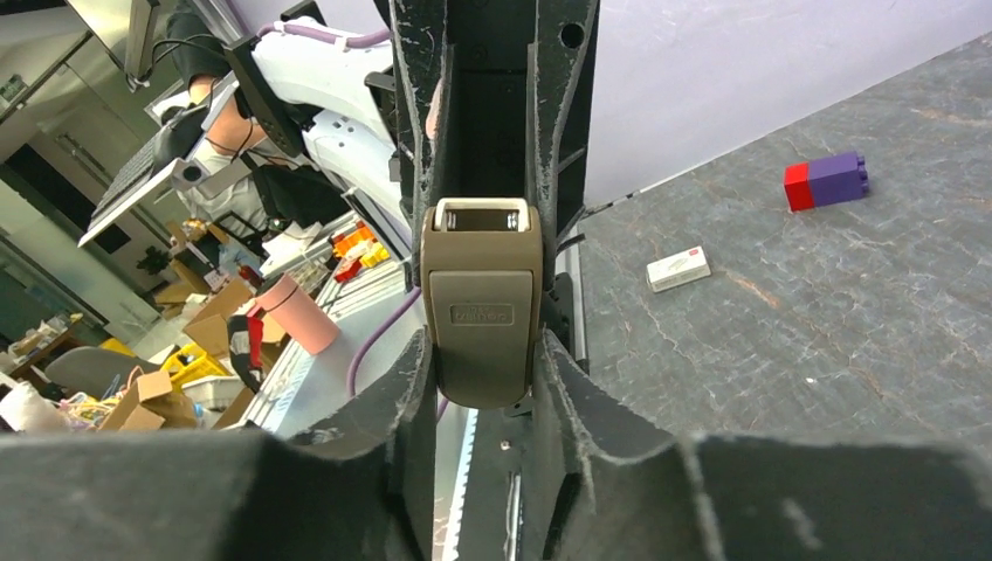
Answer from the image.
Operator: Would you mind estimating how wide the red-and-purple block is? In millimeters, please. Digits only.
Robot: 42
